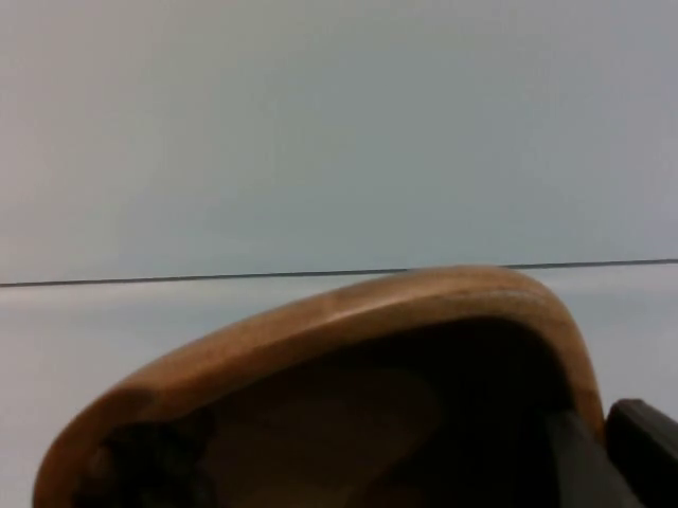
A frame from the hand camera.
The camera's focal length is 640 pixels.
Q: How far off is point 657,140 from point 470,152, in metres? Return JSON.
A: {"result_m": 0.121}
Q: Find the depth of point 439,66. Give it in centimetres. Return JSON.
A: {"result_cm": 42.4}
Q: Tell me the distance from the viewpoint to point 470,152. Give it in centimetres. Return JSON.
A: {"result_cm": 44.3}
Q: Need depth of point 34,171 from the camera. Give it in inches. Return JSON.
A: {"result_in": 18.6}
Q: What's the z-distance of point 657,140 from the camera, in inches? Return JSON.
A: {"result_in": 17.0}
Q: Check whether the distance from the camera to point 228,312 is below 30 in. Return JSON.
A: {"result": true}
